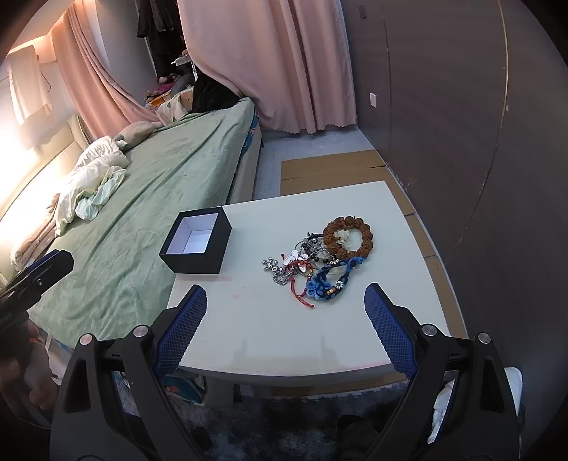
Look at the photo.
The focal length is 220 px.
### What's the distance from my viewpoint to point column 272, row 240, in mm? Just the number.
403

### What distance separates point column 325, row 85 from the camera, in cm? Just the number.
139.0

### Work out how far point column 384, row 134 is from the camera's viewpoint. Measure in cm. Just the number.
115.1

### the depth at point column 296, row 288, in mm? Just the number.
324

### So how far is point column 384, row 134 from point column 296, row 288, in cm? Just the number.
121.3

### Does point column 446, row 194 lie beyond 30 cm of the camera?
yes

